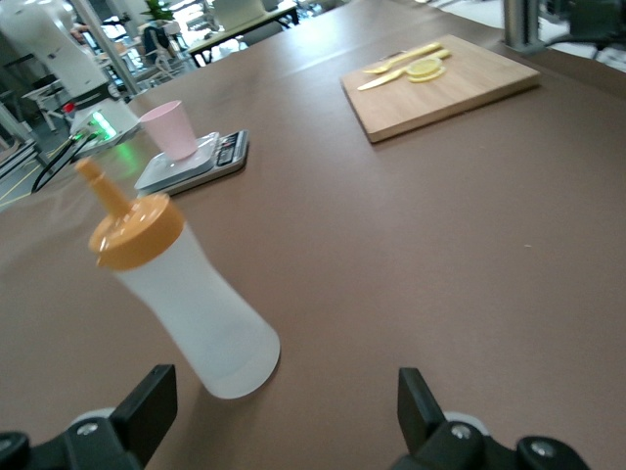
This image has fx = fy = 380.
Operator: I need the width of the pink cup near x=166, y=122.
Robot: About 7 centimetres across.
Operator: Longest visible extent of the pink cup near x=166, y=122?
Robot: 11 centimetres, roughly.
